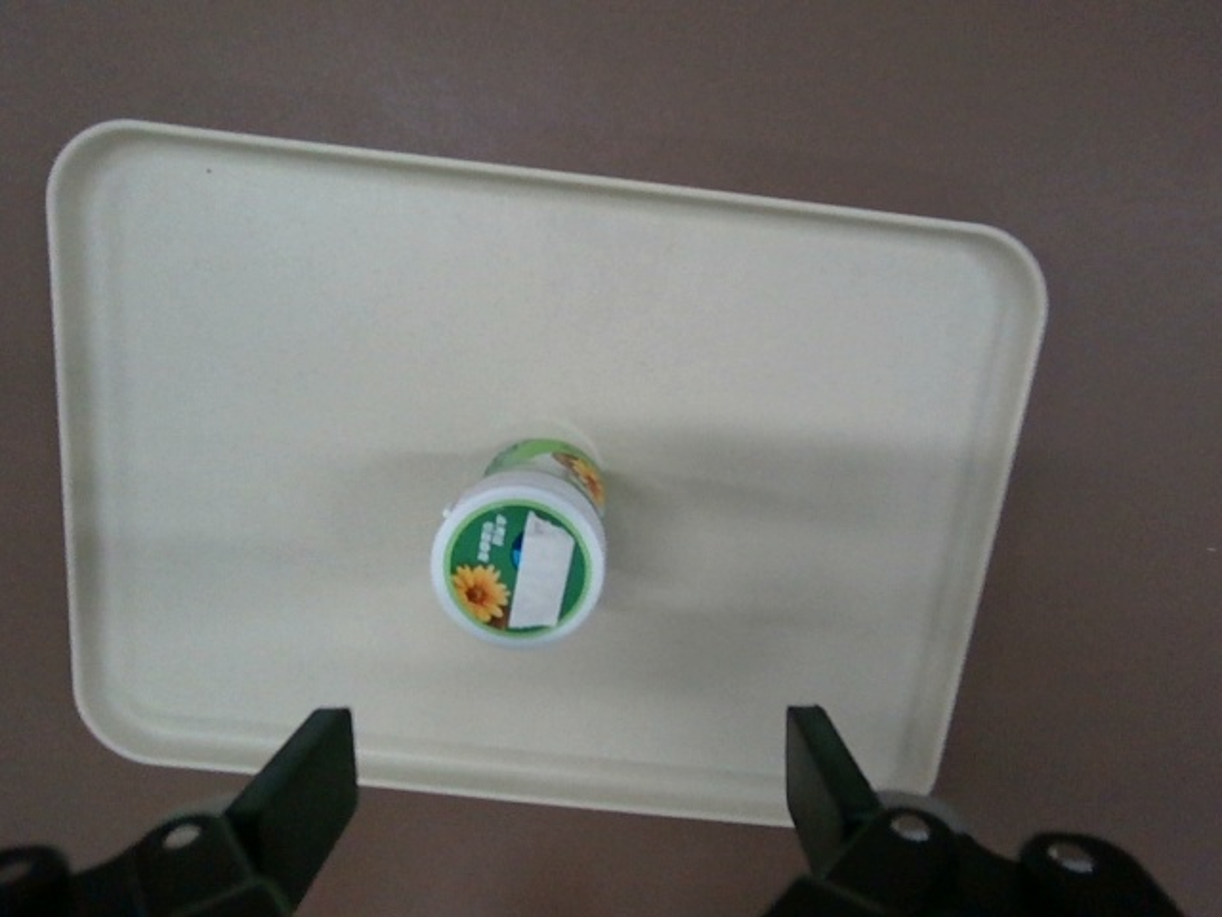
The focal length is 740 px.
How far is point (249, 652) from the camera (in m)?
0.320
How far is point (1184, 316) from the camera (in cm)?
29.5
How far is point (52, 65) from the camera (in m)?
0.270
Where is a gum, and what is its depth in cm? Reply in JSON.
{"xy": [522, 566], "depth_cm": 22.5}
